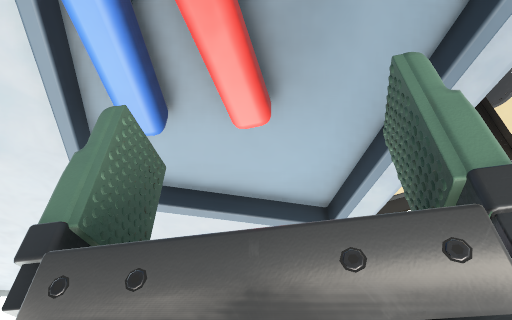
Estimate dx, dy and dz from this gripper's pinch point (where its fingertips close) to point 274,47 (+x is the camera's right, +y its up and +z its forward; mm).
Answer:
(9, 48, 59)

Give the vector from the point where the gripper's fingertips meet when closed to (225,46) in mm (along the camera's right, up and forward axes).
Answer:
(-17, 40, 32)

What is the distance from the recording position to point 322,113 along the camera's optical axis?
0.226 meters

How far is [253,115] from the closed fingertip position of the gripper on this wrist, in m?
0.067

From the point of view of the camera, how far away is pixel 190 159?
265 mm

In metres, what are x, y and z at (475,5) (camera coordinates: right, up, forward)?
(0.108, 0.076, 0.163)

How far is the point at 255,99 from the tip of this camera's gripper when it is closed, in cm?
6.1

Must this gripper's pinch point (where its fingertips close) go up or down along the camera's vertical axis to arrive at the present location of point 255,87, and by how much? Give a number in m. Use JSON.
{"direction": "up", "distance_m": 0.024}

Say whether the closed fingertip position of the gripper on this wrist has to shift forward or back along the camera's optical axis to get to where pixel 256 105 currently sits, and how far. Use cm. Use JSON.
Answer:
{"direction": "forward", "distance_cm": 6.1}

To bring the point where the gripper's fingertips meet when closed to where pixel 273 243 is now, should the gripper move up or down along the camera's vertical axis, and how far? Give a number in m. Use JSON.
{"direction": "down", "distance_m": 0.032}

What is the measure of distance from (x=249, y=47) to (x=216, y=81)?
1.00 inches

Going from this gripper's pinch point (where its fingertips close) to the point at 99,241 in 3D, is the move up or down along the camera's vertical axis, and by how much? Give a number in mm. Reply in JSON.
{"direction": "down", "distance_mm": 40}

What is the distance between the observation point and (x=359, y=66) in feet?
0.648

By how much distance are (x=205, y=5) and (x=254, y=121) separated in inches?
2.87

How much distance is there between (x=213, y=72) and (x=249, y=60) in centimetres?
2.0

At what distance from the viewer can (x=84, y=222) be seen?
0.092 meters

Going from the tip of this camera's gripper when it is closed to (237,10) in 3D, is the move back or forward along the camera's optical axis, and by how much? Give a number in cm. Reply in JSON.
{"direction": "forward", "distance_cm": 2.7}

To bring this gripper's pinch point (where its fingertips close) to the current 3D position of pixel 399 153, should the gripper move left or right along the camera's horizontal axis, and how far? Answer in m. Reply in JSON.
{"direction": "right", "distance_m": 0.049}

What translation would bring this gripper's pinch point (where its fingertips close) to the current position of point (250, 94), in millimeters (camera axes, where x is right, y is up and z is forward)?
(-5, 21, 55)

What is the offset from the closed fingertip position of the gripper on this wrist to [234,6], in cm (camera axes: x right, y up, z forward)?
(-1.2, 5.6, 2.4)
